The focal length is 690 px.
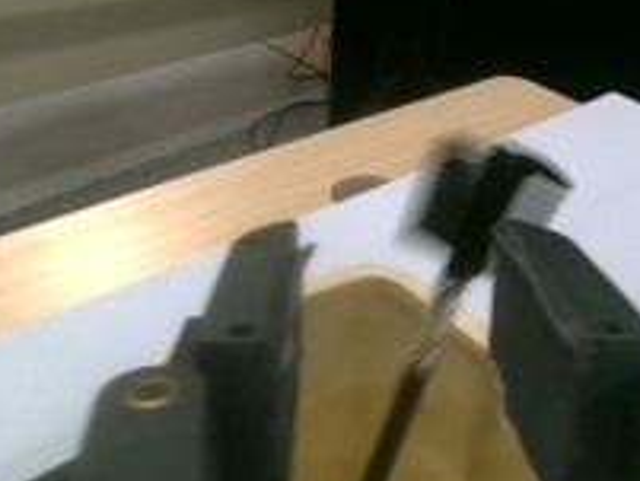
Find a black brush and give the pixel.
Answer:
(491, 199)

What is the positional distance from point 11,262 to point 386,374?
0.848 ft

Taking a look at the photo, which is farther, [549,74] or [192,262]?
[549,74]

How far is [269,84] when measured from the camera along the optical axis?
1.956m

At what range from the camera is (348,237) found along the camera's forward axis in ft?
1.229

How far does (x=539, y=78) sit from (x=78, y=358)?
1.166 m

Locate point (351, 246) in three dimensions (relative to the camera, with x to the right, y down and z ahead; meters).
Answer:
(0.017, 0.003, 0.368)

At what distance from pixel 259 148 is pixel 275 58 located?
430 millimetres

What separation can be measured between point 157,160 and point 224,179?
1.291 meters

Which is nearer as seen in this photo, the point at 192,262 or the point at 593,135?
the point at 192,262

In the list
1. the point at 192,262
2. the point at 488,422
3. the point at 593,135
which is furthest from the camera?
the point at 593,135

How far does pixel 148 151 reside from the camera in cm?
167.8

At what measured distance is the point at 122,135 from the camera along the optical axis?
167.5 cm

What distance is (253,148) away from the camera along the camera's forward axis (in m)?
1.745

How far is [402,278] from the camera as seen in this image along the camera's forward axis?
0.178 m

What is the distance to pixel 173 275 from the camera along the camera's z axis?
34.2cm

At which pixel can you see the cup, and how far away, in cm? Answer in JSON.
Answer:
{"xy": [469, 466], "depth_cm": 18.2}

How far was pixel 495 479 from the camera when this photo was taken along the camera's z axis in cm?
17.4

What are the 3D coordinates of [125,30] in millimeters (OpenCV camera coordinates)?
(-409, -443, 1450)
